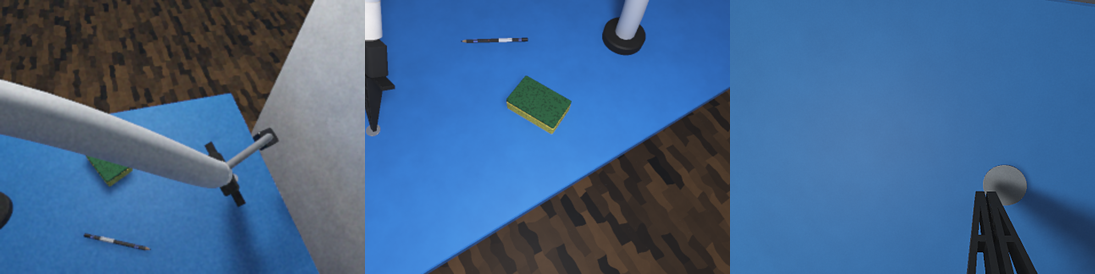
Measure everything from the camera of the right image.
Where is the coin left-right relative to the gripper fingers, and how far (centimeters)?
The horizontal offset in the image from the tool tip to the coin is 1.3 centimetres to the right.
how far ahead along the gripper direction is the coin
Give it in centimeters.
The axial distance from the jaws to the coin is 1.0 centimetres.
